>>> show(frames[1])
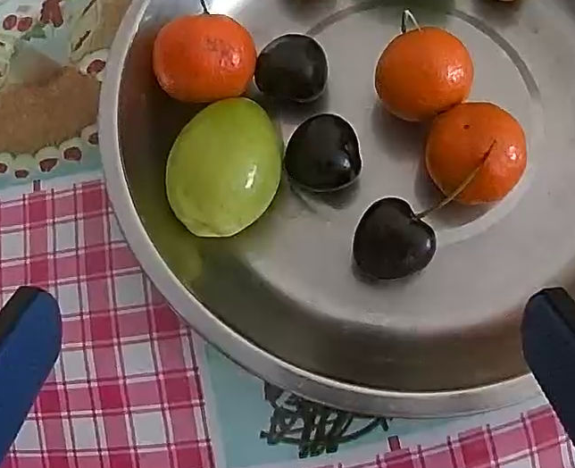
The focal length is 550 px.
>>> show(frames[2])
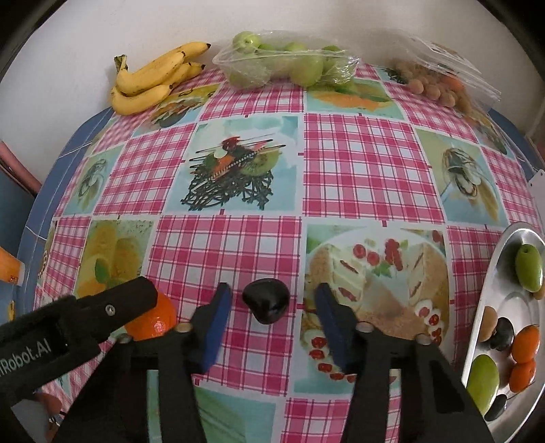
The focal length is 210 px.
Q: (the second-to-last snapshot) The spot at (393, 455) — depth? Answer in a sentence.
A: The spot at (393, 455) has a depth from the camera of 6.8 in.
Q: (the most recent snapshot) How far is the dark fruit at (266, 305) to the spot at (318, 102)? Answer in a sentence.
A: The direct distance between the dark fruit at (266, 305) and the spot at (318, 102) works out to 8.4 in.
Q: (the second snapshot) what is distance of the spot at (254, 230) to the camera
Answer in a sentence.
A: In camera coordinates, the spot at (254, 230) has a depth of 5.8 in.
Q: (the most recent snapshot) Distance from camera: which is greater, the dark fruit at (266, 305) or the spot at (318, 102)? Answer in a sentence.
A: Ranking the dark fruit at (266, 305) and the spot at (318, 102) by depth, the farther comes out as the spot at (318, 102).
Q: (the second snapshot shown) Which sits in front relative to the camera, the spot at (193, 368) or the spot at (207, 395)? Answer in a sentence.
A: Weighing the spot at (193, 368) against the spot at (207, 395) for camera distance, the nearer is the spot at (193, 368).
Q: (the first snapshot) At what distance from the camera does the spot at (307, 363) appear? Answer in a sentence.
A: Seen from the camera, the spot at (307, 363) lies at a depth of 6.3 in.
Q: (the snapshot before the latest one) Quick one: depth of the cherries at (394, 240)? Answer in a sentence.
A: The cherries at (394, 240) has a depth from the camera of 7.0 in.
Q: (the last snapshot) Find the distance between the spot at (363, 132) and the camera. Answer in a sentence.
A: The distance from the camera to the spot at (363, 132) is 6.7 in.
